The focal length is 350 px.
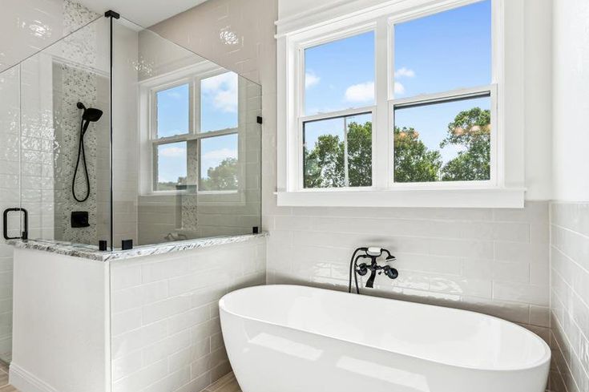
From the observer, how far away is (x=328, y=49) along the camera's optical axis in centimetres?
261

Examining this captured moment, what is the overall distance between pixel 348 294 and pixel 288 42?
1.88 m

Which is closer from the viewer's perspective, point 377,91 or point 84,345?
point 84,345

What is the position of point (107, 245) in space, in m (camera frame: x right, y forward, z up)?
(-0.92, 1.68, -0.25)

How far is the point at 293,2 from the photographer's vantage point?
8.68 ft

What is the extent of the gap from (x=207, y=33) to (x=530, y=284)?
3.03 meters

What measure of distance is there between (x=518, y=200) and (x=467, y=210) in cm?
25

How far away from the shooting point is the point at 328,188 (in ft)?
8.34

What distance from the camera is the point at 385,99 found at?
2.31 m

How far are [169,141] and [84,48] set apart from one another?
682mm

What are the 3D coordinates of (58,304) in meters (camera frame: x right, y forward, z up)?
(-1.28, 1.83, -0.59)

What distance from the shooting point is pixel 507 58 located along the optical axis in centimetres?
189

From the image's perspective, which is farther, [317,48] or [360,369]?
[317,48]

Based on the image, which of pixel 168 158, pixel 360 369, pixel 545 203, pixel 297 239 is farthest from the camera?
pixel 297 239

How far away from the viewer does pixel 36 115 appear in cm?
230

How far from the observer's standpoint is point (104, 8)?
3185mm

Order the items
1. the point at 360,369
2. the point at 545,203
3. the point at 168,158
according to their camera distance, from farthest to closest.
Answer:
the point at 168,158
the point at 545,203
the point at 360,369

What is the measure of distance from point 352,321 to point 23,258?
205 centimetres

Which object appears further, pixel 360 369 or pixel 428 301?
pixel 428 301

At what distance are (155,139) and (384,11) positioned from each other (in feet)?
5.49

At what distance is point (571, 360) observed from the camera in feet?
4.52

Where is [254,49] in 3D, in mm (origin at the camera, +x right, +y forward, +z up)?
(-327, 2816, 1180)

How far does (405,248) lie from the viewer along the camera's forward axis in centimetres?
218
